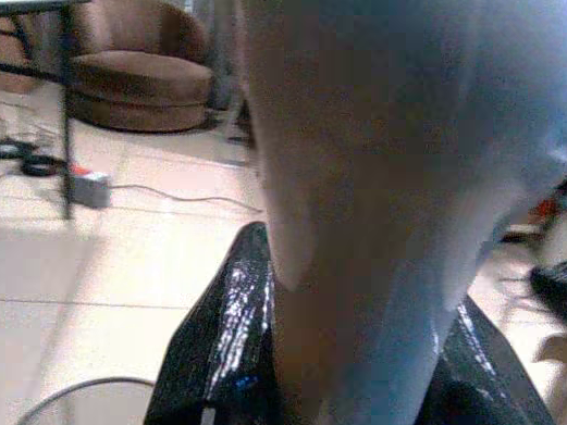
Relative to the camera, pixel (421, 14) sits at a depth of 1.8 in.
The picture puts the broom handle at (371, 163) at a depth of 2.0 in.
Relative to the camera, pixel (371, 157) sits at a depth of 2.0 in.
